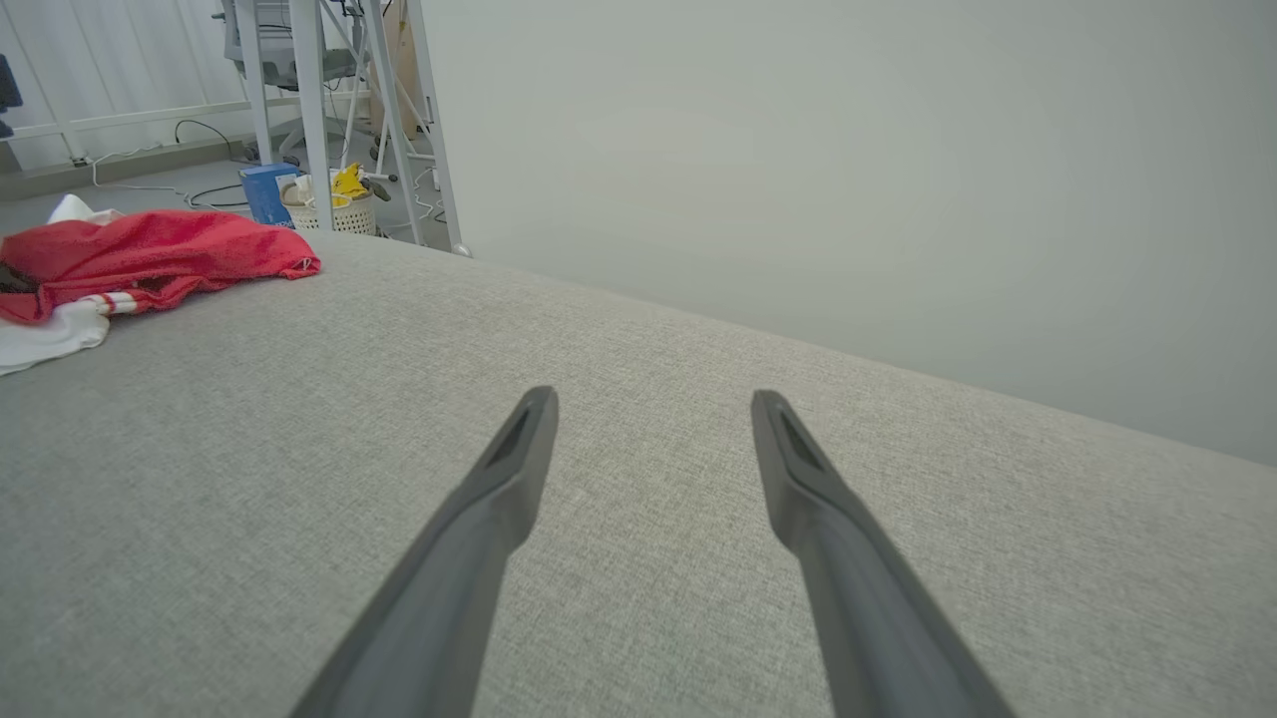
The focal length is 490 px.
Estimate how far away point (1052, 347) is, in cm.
43.2
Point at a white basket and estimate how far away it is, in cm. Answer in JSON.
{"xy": [352, 217], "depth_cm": 136.1}
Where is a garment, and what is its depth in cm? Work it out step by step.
Location: (162, 255)
Edges: (151, 212), (162, 308)
Apparent span = √((162 - 151)² + (308 - 212)²) = 97 px
Actual span ≈ 6.2 cm
Depth = focal length · actual span / apparent span = 490 · 6.2 / 97 = 31.3 cm
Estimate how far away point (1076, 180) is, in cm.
37.0
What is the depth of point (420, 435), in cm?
21.8
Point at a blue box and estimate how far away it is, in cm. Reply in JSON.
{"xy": [267, 178], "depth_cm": 145.7}
